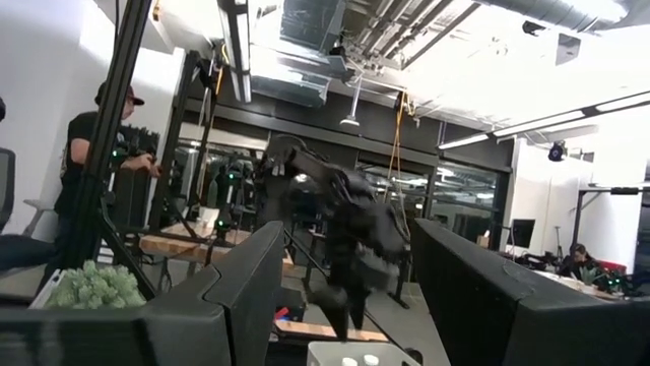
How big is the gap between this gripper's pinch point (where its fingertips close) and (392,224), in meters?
0.40

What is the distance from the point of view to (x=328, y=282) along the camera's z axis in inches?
20.80

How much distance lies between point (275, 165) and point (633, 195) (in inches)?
165.35

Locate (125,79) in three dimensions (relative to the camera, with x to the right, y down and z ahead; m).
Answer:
(-0.420, -0.213, 0.692)

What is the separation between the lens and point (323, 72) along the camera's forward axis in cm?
391.1

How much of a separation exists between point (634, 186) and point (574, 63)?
4.825 ft

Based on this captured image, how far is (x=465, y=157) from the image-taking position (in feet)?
16.39

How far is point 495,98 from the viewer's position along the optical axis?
13.394 feet

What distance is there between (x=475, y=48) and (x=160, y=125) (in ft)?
10.87

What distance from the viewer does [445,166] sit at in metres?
4.94

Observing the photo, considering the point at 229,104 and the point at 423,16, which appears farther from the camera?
the point at 229,104

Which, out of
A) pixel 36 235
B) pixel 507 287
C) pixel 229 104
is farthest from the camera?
pixel 229 104

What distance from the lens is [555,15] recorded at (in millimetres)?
2028

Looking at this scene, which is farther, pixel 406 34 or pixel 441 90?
pixel 441 90

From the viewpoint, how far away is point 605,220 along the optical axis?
11.651ft

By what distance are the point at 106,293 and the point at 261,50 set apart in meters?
3.53

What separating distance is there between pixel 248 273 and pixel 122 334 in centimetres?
3.7

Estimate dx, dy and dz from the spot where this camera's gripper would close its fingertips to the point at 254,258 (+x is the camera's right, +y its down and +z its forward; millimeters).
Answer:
(-27, 0, -32)

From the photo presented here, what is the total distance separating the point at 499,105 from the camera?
13.813 ft

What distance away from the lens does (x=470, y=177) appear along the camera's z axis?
497.4 cm

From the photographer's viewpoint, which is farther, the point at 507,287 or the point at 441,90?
the point at 441,90

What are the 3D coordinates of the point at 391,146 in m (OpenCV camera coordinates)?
(1.007, -0.497, 4.891)

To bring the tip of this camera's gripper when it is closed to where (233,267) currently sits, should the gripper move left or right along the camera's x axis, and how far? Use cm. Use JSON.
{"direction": "left", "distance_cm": 3.1}

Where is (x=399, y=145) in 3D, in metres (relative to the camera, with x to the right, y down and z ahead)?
(1.128, -0.513, 4.895)

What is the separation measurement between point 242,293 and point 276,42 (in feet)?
12.38

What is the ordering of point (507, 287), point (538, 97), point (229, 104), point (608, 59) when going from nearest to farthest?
point (507, 287) → point (608, 59) → point (538, 97) → point (229, 104)

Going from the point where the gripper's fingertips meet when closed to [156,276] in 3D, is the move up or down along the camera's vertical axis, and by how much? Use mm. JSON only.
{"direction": "down", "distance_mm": 489}
